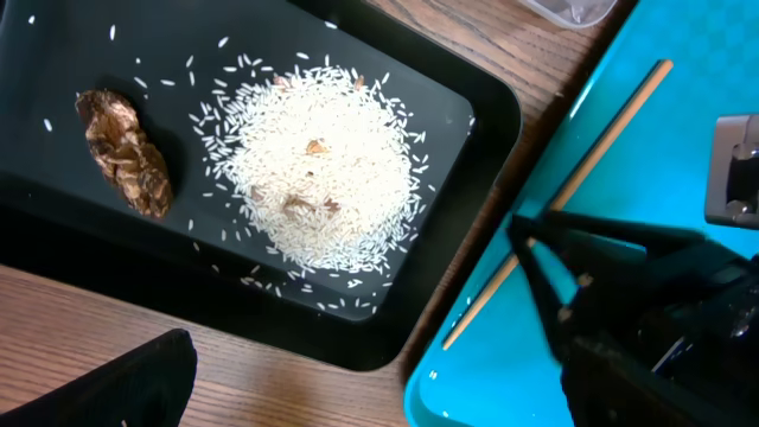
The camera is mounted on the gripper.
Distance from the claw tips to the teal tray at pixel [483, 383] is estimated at 0.242 meters.
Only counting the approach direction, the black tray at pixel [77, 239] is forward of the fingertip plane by 0.119 meters.
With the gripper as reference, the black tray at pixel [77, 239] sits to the left.
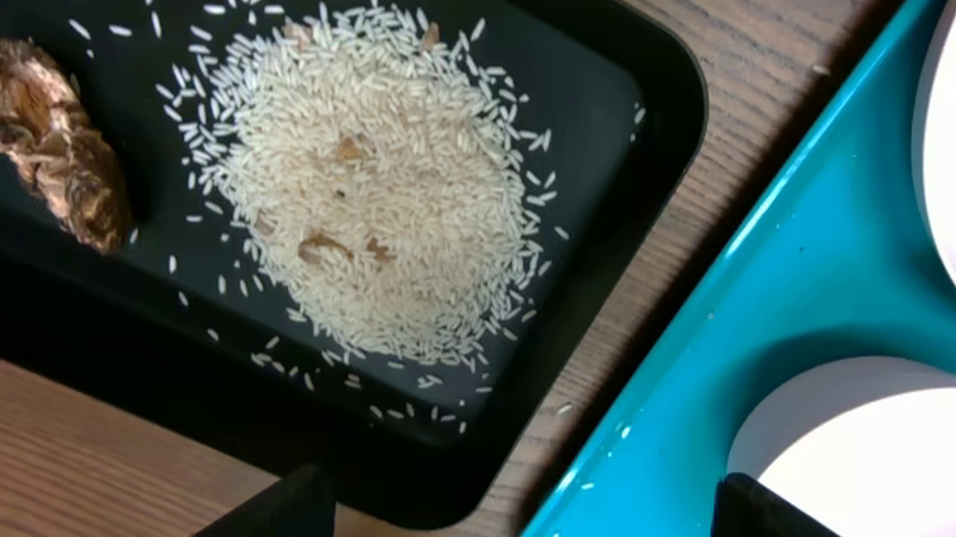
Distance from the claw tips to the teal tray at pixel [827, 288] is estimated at 0.161 meters.
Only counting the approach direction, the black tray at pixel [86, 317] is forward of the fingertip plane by 0.117 meters.
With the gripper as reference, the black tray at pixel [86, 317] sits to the left.
